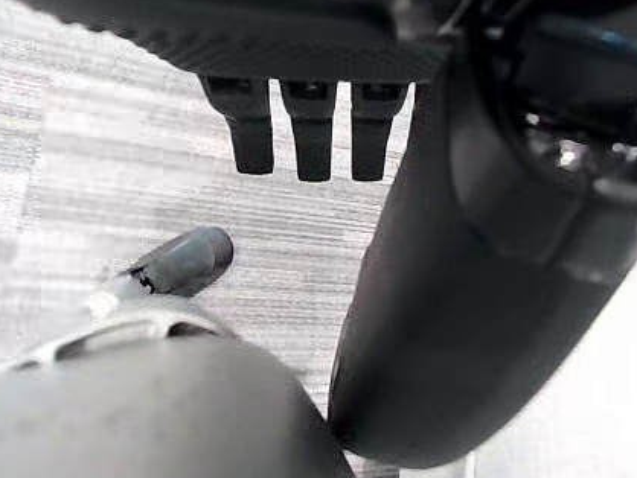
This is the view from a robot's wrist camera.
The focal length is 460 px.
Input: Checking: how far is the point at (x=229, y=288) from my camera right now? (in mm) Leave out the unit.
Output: 650
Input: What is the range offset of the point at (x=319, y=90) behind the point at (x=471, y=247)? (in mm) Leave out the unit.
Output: 51
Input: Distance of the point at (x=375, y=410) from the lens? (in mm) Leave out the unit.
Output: 93
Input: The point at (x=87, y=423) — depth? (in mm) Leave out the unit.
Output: 97
